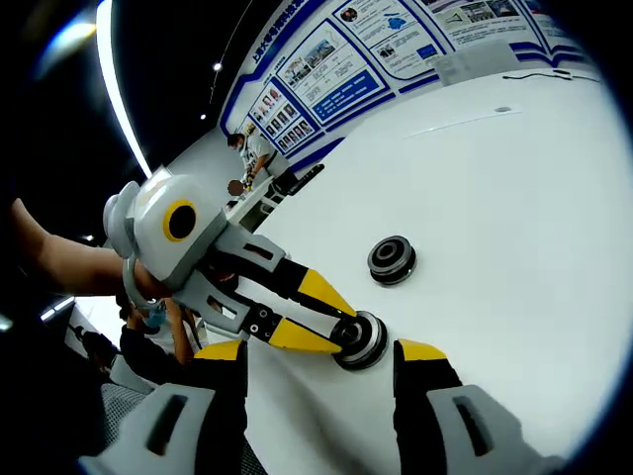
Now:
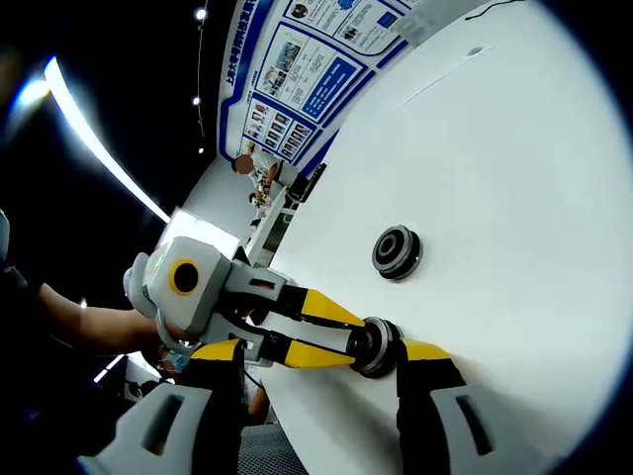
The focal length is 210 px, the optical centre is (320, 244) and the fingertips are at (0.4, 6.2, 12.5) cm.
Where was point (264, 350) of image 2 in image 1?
[247, 323]
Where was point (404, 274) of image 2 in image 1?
[394, 281]
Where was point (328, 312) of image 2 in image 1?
[325, 295]
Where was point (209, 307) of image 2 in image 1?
[192, 262]
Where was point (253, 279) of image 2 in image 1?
[248, 244]
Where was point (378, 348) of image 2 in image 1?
[366, 342]
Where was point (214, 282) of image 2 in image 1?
[205, 236]
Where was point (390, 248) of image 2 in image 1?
[388, 254]
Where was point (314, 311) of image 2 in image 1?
[311, 291]
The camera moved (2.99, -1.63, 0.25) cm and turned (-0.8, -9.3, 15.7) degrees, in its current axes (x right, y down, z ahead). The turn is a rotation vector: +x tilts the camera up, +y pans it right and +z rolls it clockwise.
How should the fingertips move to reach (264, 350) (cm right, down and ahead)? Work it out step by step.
In image 1: (247, 323)
Lens distortion: too large to triangulate
Depth by eye ≈ 13.2 cm
Right of the camera ≈ -4.0 cm
Down from the camera ≈ 7.6 cm
Offset = (right, down, depth) − fingertips = (-4.0, 7.6, 13.2) − (0.4, 6.2, 12.5) = (-4.4, 1.4, 0.7) cm
Between the fingers? maybe
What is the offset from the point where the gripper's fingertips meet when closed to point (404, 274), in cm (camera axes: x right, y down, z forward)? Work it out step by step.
In image 1: (394, 281)
Lens distortion: small
Without the rotation = (394, 281) rotated by (0.8, 9.3, -15.7) degrees = (442, 253)
Parallax in x = 442 − 404 = 38 px
Pixels from centre = 442 − 320 = 122 px
Depth = (focal length × move right − pixels from centre × move ahead) ÷ parallax = (210 × 2.99 − 122 × 0.25) ÷ 38 = (627.9 − 30.5) ÷ 38 = 597.4 ÷ 38 = 15.7 cm
Right of the camera ≈ 6.7 cm
Down from the camera ≈ 2.4 cm
Offset = (right, down, depth) − fingertips = (6.7, 2.4, 15.7) − (0.4, 6.2, 12.5) = (6.3, -3.8, 3.2) cm
Between the fingers? no
